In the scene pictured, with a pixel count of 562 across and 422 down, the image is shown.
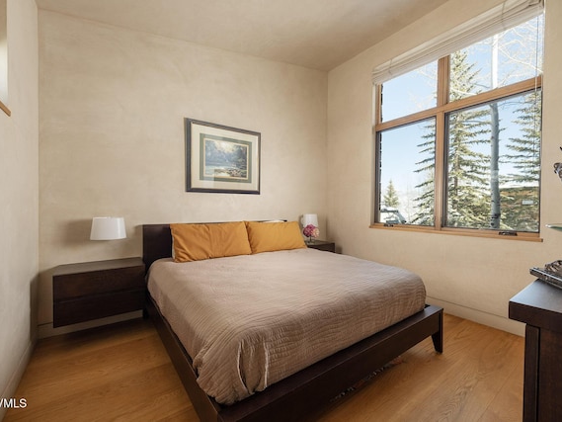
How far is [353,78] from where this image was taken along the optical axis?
362 centimetres

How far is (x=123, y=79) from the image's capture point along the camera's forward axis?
8.62 feet

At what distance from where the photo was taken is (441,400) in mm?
1556

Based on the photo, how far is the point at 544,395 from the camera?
1.83 ft

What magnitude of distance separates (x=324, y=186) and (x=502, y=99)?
219 cm

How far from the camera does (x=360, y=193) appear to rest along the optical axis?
3.55 meters

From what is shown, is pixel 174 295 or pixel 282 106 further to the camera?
pixel 282 106

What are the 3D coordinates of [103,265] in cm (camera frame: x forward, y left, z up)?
(234, 160, -49)

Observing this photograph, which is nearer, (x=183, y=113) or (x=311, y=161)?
(x=183, y=113)

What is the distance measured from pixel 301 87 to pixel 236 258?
8.73 feet

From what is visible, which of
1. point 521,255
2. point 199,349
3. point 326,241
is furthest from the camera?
point 326,241

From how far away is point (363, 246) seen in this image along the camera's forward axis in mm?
3499

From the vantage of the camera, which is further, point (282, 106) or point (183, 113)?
point (282, 106)

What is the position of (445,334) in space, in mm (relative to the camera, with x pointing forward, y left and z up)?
(2330, -1411, -1059)

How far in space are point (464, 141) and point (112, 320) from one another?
3.91m

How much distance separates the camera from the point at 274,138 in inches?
142

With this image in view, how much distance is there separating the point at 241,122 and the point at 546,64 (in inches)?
111

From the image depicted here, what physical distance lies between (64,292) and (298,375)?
1947 millimetres

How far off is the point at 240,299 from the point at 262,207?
2.13m

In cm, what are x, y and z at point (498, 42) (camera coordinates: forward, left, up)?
(248, -197, 153)

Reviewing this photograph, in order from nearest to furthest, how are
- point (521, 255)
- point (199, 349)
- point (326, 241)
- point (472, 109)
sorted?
1. point (199, 349)
2. point (521, 255)
3. point (472, 109)
4. point (326, 241)

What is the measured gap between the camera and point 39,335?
2232 millimetres

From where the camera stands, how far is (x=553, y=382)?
55 centimetres
